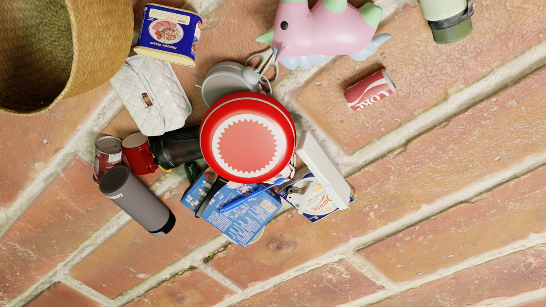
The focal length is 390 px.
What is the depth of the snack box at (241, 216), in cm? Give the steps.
Edge pixels: (194, 181), (261, 234)
Physical size ~ 21.5 cm
Size in the image = sqrt((261 - 194)**2 + (234 - 181)**2) = 85 px
Distance = focal length * physical size / size in the image = 390 * 21.5 / 85 = 98.6 cm
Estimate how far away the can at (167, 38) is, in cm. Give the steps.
Edge pixels: (140, 27), (199, 41)
Physical size ~ 11.6 cm
Size in the image = sqrt((199 - 140)**2 + (41 - 27)**2) = 61 px
Distance = focal length * physical size / size in the image = 390 * 11.6 / 61 = 74.2 cm
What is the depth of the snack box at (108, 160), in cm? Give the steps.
Edge pixels: (102, 136), (99, 184)
Physical size ~ 12.2 cm
Size in the image = sqrt((102 - 99)**2 + (184 - 136)**2) = 48 px
Distance = focal length * physical size / size in the image = 390 * 12.2 / 48 = 99.1 cm
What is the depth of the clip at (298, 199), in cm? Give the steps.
Edge pixels: (312, 181), (299, 213)
Physical size ~ 8.6 cm
Size in the image = sqrt((312 - 299)**2 + (213 - 181)**2) = 35 px
Distance = focal length * physical size / size in the image = 390 * 8.6 / 35 = 95.8 cm
